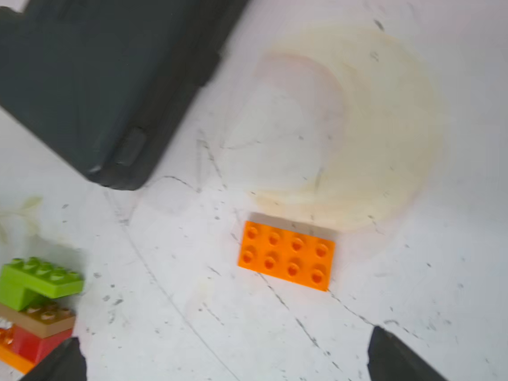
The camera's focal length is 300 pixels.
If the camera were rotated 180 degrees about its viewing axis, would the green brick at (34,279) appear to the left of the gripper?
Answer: no
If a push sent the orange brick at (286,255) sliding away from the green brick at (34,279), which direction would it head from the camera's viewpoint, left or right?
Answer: right
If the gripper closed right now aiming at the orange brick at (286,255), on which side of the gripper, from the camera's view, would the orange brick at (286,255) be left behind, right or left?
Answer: right
